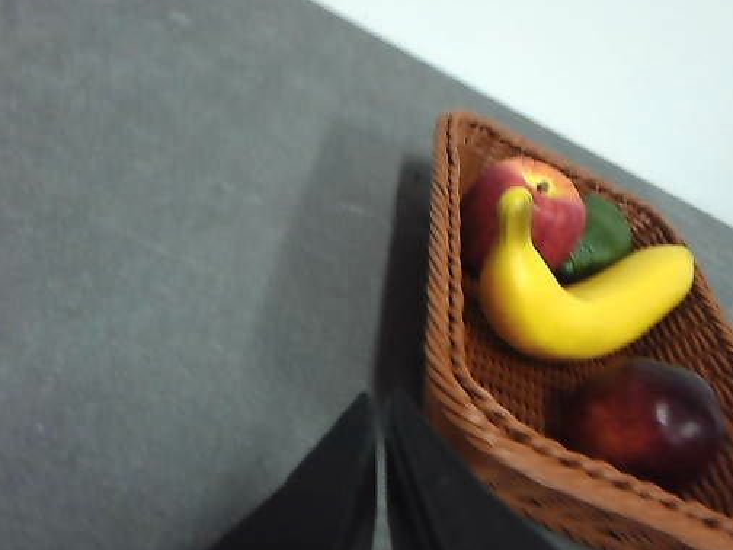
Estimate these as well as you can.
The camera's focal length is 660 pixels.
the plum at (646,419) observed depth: 0.277 m
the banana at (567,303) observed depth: 0.327 m
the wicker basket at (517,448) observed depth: 0.226 m
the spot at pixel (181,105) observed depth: 0.404 m
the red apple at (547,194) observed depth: 0.363 m
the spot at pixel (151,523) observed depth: 0.215 m
